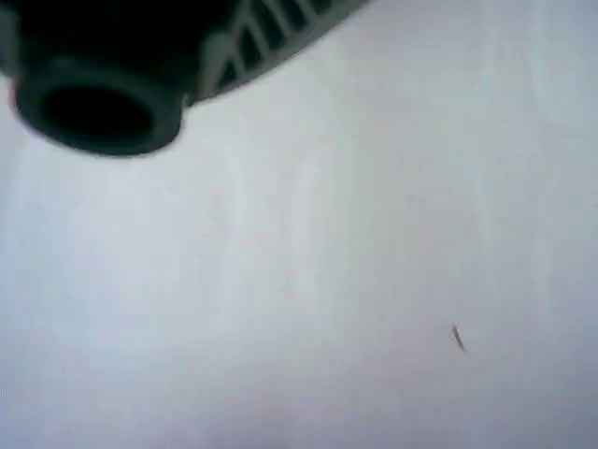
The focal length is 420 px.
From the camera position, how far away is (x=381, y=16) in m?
0.21

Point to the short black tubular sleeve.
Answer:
(98, 108)
